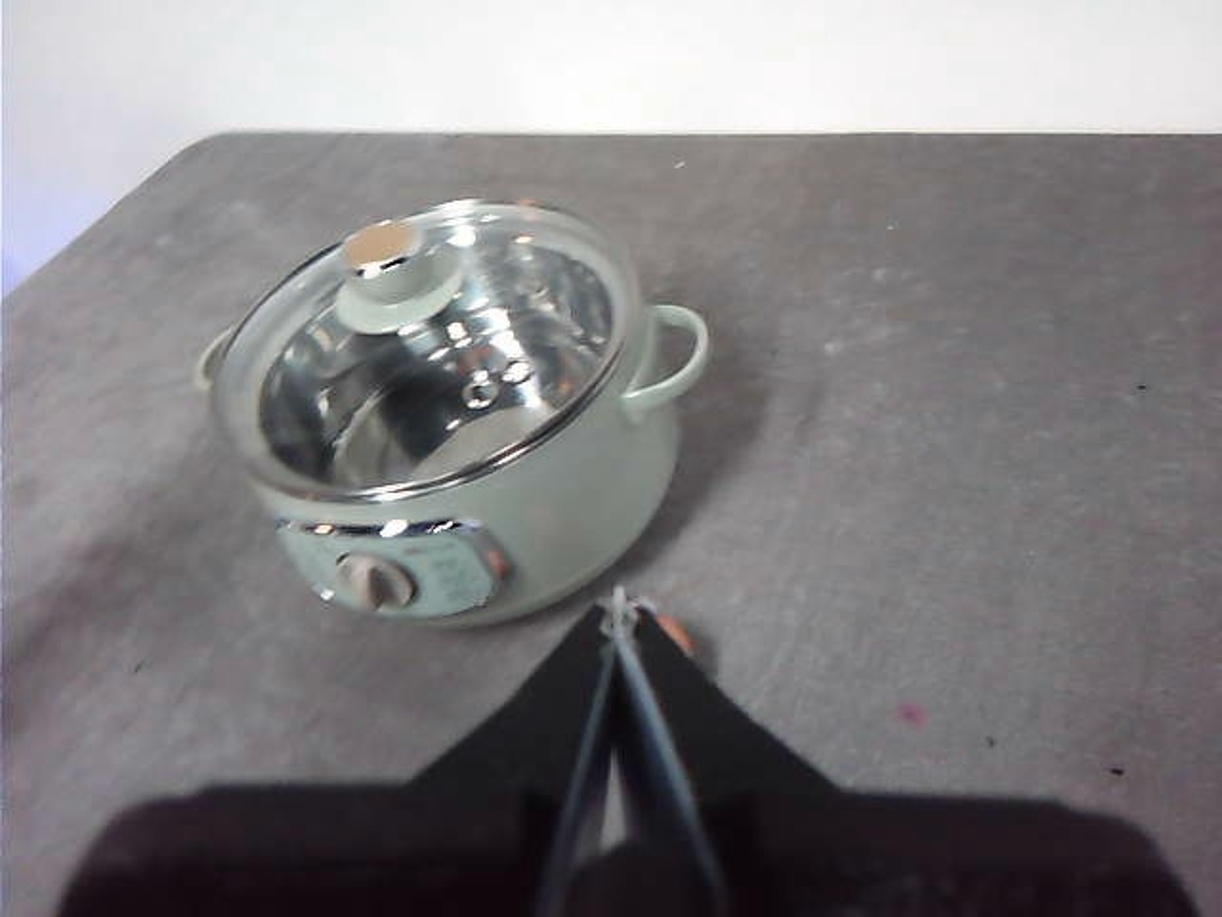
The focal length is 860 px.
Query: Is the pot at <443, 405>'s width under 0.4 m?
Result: Yes
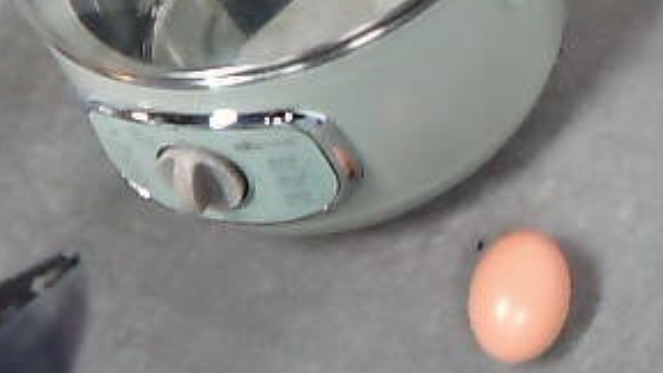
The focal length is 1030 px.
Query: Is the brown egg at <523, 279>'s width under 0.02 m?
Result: No
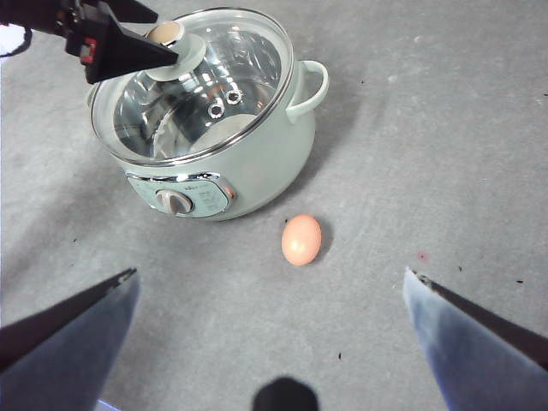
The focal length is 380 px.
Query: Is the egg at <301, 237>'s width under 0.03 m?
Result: No
